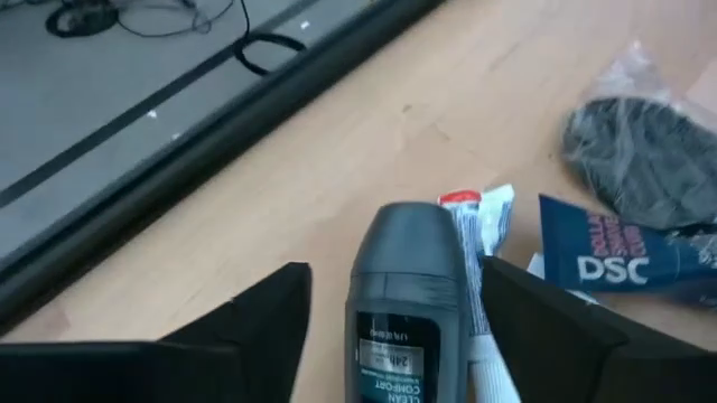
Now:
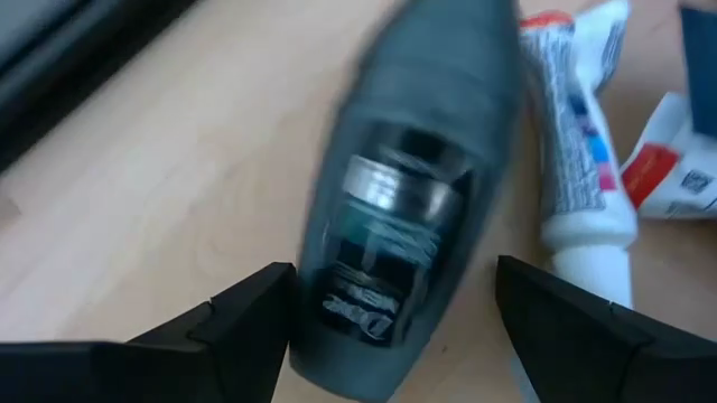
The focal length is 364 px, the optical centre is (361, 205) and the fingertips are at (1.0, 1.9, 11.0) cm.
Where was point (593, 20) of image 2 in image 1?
[491, 201]
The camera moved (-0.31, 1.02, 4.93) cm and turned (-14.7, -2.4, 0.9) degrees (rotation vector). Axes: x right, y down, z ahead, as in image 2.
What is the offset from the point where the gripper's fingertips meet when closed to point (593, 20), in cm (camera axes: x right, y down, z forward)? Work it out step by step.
Same point in image 1: (491, 201)
Lens distortion: small
With the camera's turn undone = (491, 201) rotated by (14.7, 2.4, -0.9) degrees = (513, 102)
Shift in y = 102 − 20 = 82 px
Pixels from centre = 102 − 205 = -103 px
Depth = (focal length × move down − pixels from centre × move ahead) ÷ shift = (364 × 1.02 − (-103) × 4.93) ÷ 82 = (371.28 − (-507.79)) ÷ 82 = 879.07 ÷ 82 = 10.7 cm
Right of the camera = (x − centre x) × depth ÷ focal length = (593 − 361) × 10.7 ÷ 364 = 6.8 cm
Down from the camera = (y − centre y) × depth ÷ focal length = (20 − 205) × 10.7 ÷ 364 = -5.4 cm
Offset = (right, down, depth) − fingertips = (6.8, -5.4, 10.7) − (1.0, 1.9, 11.0) = (5.8, -7.3, -0.3) cm
Is that point where the fingertips would close? no
